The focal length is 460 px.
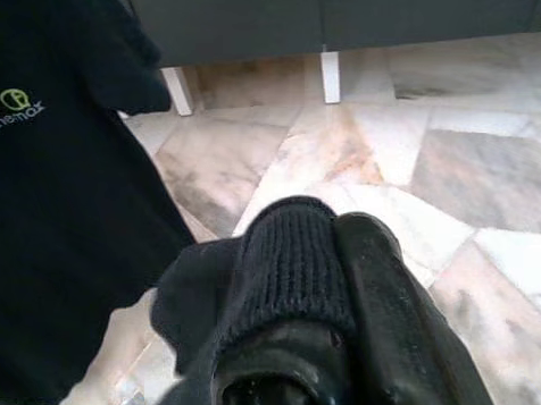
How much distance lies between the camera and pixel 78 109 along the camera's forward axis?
470 millimetres

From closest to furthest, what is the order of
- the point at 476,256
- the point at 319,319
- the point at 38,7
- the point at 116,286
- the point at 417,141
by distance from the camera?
1. the point at 319,319
2. the point at 38,7
3. the point at 116,286
4. the point at 476,256
5. the point at 417,141

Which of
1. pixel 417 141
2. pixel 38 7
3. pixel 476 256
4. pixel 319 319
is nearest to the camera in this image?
pixel 319 319

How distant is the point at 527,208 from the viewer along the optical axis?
90.0 cm

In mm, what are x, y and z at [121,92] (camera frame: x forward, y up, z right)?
(480, 118, -160)

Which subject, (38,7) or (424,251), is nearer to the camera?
(38,7)

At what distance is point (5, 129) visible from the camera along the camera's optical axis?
42.8cm

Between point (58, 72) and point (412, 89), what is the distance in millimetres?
943

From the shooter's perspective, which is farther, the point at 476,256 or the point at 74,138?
the point at 476,256

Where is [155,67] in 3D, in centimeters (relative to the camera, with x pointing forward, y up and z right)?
(51.9, 15.7, -13.4)

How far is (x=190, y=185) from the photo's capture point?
109.0 centimetres

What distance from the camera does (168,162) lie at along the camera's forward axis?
1.155 m

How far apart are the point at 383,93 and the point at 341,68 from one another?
164 mm

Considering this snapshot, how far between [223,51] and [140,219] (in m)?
0.513

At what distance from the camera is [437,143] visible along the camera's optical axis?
1.043 metres

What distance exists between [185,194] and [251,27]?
405mm

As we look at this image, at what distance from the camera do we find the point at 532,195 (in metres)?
0.916

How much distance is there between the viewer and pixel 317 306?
0.209 feet

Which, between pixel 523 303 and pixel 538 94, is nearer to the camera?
pixel 523 303

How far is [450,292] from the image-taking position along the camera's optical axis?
0.821m

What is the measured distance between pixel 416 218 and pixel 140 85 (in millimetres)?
638

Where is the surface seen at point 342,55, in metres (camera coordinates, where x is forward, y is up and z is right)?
(1.314, 0.428, 0.208)

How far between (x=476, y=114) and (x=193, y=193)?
2.267 ft
